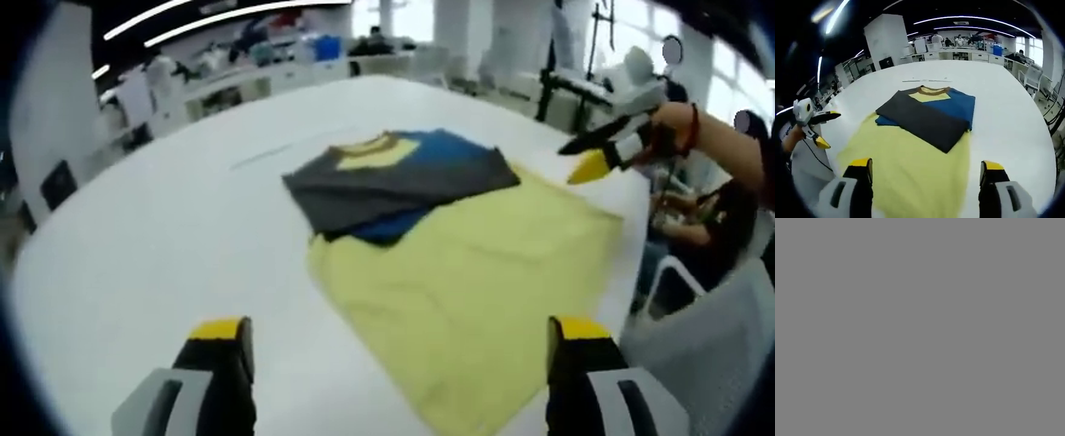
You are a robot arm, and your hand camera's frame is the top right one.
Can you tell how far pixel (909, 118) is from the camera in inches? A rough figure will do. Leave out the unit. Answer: 11
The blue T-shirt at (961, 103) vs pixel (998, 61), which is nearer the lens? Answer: blue T-shirt at (961, 103)
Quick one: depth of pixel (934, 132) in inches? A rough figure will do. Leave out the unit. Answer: 9
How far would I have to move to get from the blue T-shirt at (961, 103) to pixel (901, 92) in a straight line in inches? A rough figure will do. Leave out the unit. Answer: 11
